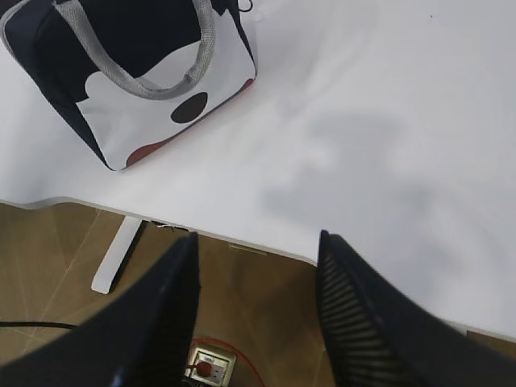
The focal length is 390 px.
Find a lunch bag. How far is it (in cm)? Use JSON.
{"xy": [138, 76], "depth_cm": 40.8}
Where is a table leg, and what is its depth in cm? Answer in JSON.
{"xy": [114, 258], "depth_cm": 130.6}
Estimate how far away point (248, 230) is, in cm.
44.1
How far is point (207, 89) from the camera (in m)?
0.48
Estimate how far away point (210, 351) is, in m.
1.16
